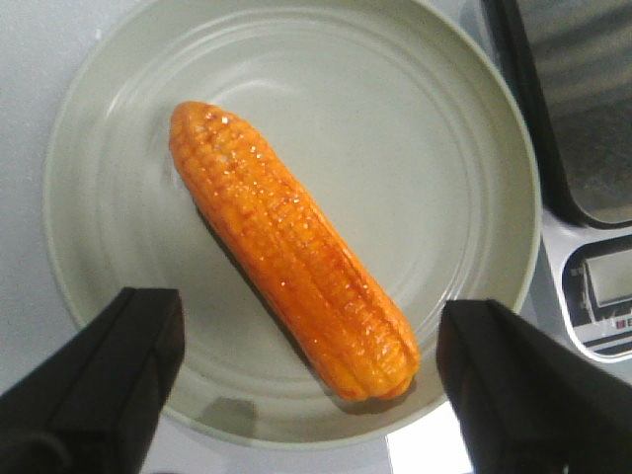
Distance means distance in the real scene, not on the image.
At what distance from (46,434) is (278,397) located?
0.13 meters

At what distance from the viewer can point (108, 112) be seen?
0.651 ft

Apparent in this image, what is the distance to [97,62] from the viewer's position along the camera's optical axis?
0.19m

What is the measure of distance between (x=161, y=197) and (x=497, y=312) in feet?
0.49

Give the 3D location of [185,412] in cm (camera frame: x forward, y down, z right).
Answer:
(17.4, 7.0, -4.7)

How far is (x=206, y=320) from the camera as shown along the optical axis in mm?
200

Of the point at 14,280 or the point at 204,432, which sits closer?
the point at 204,432

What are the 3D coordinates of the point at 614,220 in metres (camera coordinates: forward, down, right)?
(0.204, 0.002, 0.124)

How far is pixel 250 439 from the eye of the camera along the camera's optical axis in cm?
17.4

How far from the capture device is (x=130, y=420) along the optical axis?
0.08 meters

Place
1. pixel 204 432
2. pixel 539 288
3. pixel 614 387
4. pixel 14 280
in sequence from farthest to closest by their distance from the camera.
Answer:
pixel 539 288, pixel 14 280, pixel 204 432, pixel 614 387

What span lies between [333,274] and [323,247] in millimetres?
10

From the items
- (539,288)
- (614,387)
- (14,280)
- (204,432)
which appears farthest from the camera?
(539,288)

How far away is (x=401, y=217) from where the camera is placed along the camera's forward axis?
0.727 ft

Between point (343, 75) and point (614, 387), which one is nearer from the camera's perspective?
point (614, 387)

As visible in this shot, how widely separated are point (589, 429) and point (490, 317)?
33 millimetres

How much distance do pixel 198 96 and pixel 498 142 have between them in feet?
0.44

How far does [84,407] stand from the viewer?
7.2 cm

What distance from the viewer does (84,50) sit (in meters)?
0.22

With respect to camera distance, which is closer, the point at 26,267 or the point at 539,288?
the point at 26,267

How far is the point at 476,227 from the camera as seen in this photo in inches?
8.64

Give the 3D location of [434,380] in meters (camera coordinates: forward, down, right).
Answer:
(0.196, 0.067, 0.047)

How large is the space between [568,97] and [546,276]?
7.8 centimetres
